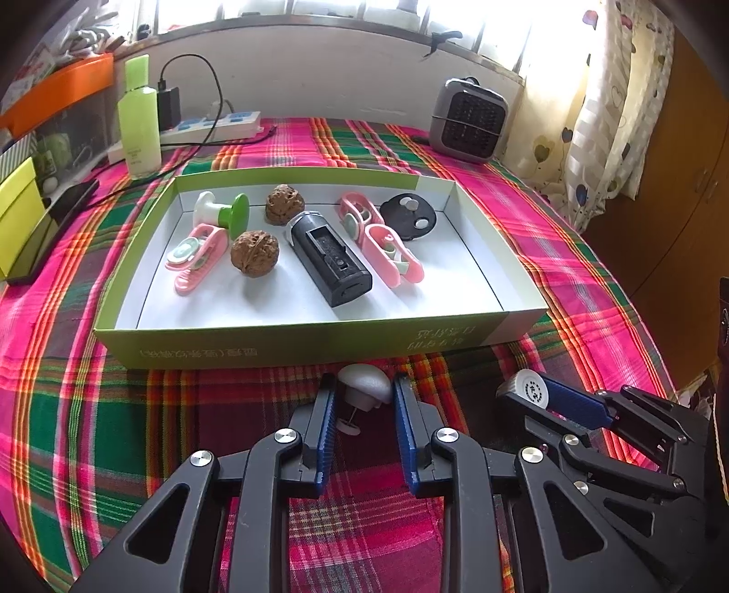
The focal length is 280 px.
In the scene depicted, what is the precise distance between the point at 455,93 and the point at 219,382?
1.461 feet

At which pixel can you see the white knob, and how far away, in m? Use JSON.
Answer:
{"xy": [365, 388], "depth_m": 0.110}

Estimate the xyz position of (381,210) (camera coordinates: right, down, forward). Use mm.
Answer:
(13, -80, 215)

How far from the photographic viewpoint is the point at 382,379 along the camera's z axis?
11.2 centimetres

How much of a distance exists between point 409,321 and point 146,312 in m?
0.149

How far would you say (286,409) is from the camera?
121mm

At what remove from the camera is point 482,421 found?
0.132 meters

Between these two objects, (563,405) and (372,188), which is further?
(372,188)

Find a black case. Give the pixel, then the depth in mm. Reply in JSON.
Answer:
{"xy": [329, 259], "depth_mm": 155}

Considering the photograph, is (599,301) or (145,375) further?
(599,301)

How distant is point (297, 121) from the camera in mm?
394

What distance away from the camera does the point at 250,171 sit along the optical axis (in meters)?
0.183

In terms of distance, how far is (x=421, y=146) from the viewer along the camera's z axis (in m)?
0.399

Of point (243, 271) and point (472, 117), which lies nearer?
point (243, 271)

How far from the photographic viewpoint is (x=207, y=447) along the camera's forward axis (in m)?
0.101

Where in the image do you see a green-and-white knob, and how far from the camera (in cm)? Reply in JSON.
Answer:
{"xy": [224, 213], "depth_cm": 16.1}

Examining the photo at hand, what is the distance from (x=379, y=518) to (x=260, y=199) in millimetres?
225

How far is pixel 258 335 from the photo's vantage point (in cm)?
10.6

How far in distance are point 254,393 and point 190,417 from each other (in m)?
0.035

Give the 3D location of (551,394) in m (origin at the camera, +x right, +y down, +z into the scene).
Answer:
(0.107, 0.048, 0.130)

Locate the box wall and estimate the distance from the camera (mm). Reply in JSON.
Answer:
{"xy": [301, 347], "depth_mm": 119}
